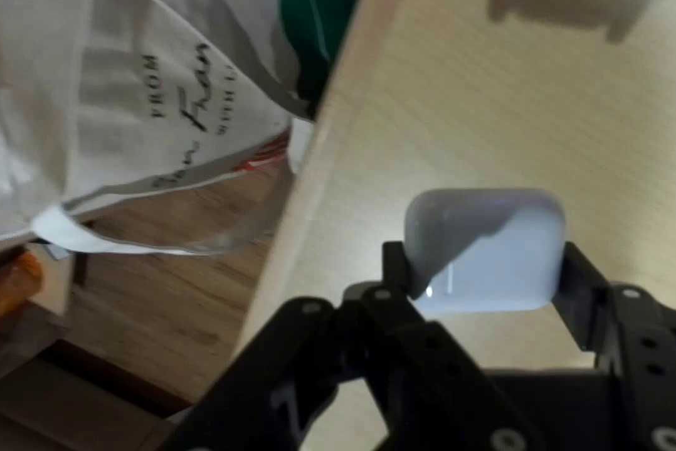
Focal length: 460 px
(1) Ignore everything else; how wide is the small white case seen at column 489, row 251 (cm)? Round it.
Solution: 5cm
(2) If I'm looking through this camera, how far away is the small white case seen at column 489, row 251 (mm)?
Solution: 151mm
